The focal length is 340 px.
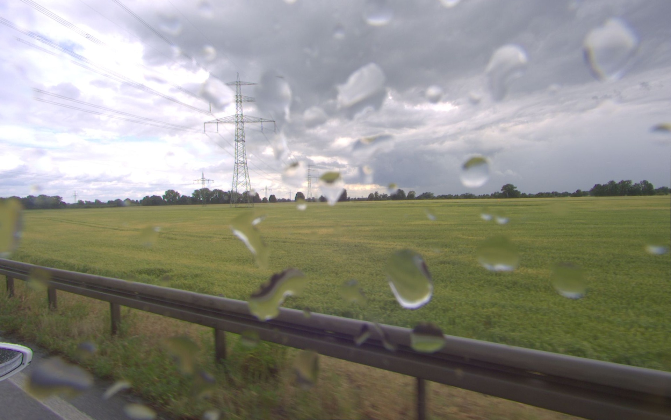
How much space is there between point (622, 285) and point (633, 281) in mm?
597

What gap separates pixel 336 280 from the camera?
12.0 m

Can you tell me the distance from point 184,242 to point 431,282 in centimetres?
1858

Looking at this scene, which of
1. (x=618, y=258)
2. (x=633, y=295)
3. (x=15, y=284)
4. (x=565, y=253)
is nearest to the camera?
(x=15, y=284)

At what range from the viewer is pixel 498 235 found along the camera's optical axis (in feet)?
88.4

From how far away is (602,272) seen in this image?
42.3ft

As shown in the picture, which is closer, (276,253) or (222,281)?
(222,281)

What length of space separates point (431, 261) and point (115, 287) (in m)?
12.1

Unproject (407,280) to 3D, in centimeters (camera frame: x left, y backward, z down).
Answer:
(-248, -1192, 215)

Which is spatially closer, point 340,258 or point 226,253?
point 340,258

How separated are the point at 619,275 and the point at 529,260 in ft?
11.1

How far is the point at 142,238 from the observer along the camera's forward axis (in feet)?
89.1

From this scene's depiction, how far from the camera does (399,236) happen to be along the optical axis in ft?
86.7

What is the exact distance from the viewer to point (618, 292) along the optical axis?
992 centimetres

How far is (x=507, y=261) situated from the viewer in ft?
51.0

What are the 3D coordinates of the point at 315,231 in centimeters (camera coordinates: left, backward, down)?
(191, -3191, 134)

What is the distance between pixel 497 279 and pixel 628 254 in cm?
1028

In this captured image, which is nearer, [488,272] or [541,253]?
[488,272]

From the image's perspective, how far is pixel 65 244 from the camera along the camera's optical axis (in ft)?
76.1

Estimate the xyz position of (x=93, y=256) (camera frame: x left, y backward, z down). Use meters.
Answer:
(12.03, -17.02, 1.92)

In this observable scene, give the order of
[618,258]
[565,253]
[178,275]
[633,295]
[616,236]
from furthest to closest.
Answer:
[616,236]
[565,253]
[618,258]
[178,275]
[633,295]

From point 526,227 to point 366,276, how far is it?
84.3 feet

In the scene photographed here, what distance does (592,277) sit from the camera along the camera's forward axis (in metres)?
12.0
